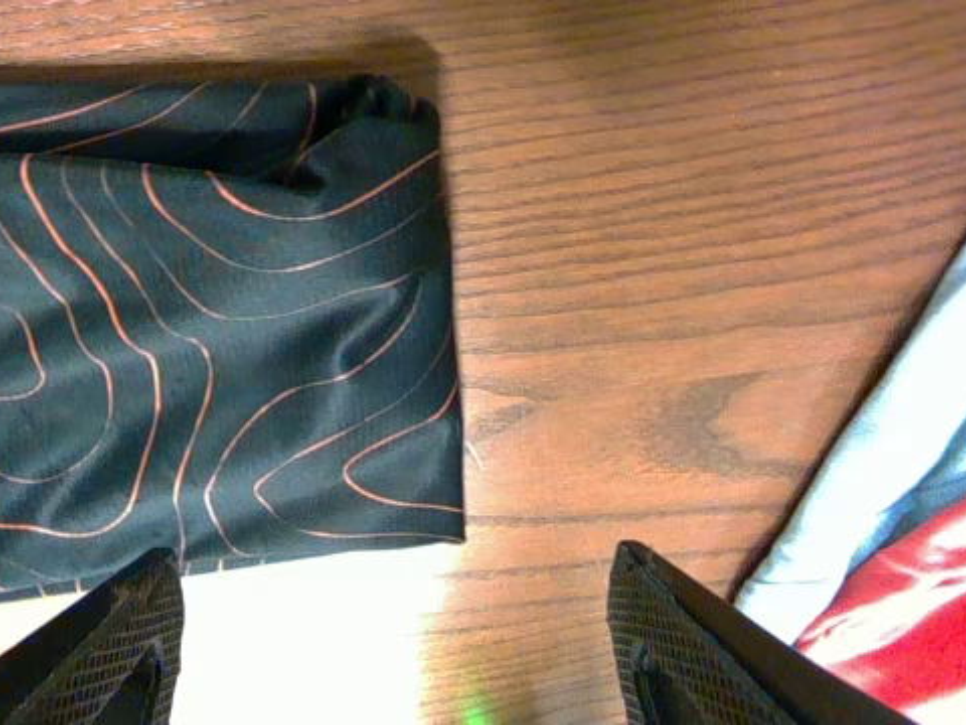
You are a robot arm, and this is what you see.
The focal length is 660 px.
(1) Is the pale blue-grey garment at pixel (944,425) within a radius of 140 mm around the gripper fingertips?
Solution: no
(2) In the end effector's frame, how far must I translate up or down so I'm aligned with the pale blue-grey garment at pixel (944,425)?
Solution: down 44 mm
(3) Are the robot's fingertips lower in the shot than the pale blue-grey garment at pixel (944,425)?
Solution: yes
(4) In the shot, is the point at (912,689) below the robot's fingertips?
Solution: yes
